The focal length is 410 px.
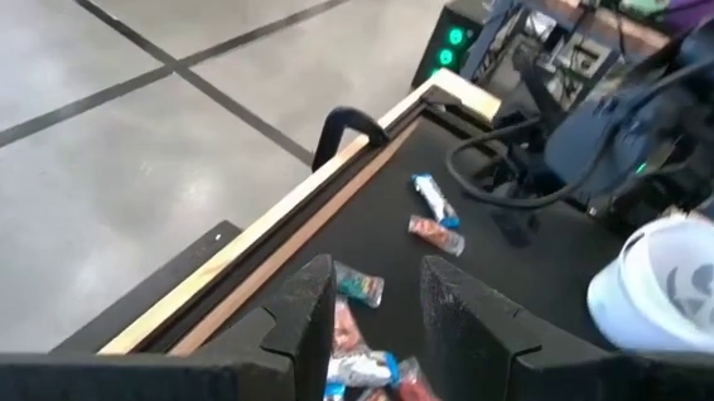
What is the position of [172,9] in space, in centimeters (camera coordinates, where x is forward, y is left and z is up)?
(234.6, 108.1, 111.6)

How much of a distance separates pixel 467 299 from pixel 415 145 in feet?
1.930

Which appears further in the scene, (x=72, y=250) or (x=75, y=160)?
(x=75, y=160)

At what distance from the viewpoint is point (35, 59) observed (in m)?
1.796

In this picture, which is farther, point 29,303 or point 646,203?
point 29,303

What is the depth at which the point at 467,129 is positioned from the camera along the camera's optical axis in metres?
0.698

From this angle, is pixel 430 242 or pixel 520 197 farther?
pixel 430 242

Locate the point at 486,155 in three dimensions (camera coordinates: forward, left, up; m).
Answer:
(0.676, -0.211, 0.073)

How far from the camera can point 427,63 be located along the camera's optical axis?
7.464 ft

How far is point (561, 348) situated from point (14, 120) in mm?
2058

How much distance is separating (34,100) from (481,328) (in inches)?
83.78

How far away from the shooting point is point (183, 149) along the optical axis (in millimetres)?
1678

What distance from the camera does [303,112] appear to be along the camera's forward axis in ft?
6.646

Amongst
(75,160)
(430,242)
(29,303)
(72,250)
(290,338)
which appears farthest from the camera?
(75,160)

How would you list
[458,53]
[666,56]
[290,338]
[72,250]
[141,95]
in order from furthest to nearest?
1. [458,53]
2. [141,95]
3. [72,250]
4. [666,56]
5. [290,338]

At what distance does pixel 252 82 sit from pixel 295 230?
1785mm

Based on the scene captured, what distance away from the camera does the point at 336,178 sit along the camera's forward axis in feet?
1.829

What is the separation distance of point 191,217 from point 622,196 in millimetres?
1322

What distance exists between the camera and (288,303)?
75 millimetres

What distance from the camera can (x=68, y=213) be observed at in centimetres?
136.0

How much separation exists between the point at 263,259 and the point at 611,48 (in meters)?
1.455

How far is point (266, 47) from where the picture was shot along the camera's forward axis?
2.339m

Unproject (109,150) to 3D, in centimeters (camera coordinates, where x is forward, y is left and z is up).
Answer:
(157.6, 98.1, 19.7)
